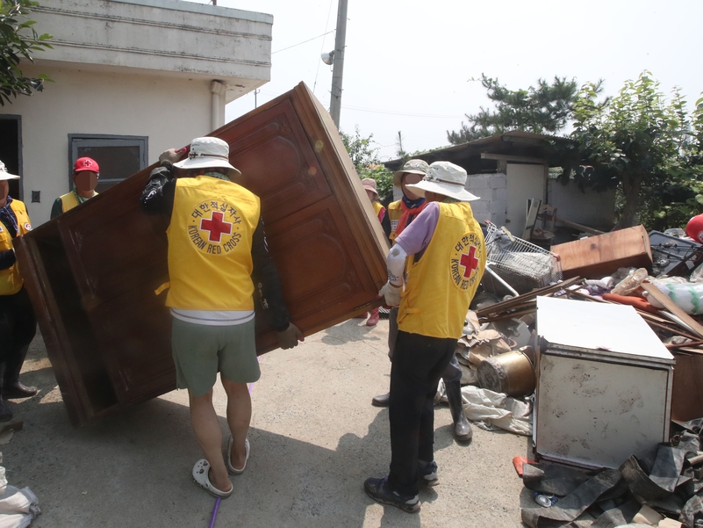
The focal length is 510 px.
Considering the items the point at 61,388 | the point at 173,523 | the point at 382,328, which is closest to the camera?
the point at 173,523

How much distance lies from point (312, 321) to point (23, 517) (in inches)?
67.2

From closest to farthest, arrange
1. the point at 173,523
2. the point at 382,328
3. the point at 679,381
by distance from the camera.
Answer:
the point at 173,523
the point at 679,381
the point at 382,328

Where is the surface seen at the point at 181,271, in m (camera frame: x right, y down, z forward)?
(-0.85, 0.03, 2.60)

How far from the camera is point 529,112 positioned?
21.7 metres

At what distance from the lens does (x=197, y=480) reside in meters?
2.92

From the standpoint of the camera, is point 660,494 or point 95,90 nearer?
point 660,494

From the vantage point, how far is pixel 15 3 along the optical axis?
514cm

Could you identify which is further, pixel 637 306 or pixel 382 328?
pixel 382 328

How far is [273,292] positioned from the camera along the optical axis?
2862mm

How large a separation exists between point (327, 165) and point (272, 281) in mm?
734

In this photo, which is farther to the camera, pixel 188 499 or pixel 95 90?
pixel 95 90

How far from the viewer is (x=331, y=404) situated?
13.6 feet

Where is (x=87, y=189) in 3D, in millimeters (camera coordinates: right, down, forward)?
(-2218, -627, 4405)

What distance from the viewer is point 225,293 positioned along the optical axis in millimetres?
2615

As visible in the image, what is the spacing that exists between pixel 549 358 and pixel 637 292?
296cm

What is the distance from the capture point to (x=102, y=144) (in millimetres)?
6367

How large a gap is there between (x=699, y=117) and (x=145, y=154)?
9.65 meters

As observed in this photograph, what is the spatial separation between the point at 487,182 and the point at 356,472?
8.21m

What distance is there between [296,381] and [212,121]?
3.96 meters

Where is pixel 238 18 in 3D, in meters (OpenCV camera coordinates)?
(-1.43, -3.09, 6.55)

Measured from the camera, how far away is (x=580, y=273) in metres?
6.72

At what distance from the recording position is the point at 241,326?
8.85 ft
